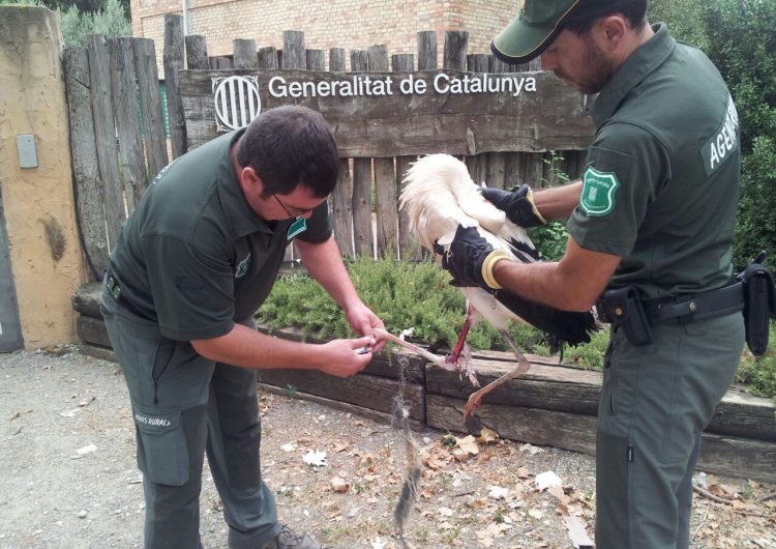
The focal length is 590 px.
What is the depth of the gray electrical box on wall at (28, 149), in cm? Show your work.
Edge pixels: (24, 134), (28, 169)
True size ≈ 31.7 cm
Size in the image = √((28 - 24)² + (169 - 134)²) = 35 px
Distance from the camera = focal length × true size / size in the image = 590 × 31.7 / 35 = 534.4 cm
